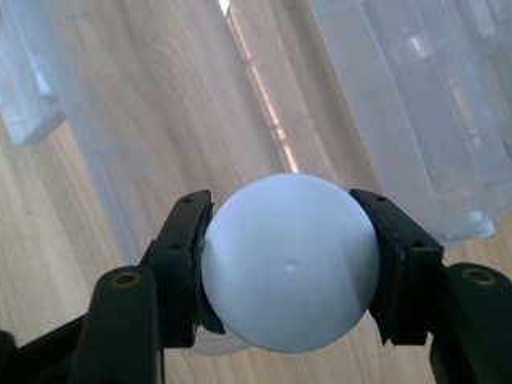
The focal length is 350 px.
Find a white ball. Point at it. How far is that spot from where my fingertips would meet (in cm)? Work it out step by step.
Where the fingertips would meet: pixel (277, 212), depth ≈ 11.2 cm
White ball: pixel (290, 256), depth ≈ 7.9 cm
Forward = object depth - fingertip depth = 7.9 - 11.2 = -3.3 cm
Right of the fingertips ≈ 0.0 cm
Down from the fingertips ≈ 0.8 cm
Straight-line distance = √(forward² + right² + down²) = √((-3.3)² + 0.0² + 0.8²) = 3.4 cm
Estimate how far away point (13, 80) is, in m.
0.175
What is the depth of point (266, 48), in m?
0.266
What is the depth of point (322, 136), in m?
0.270
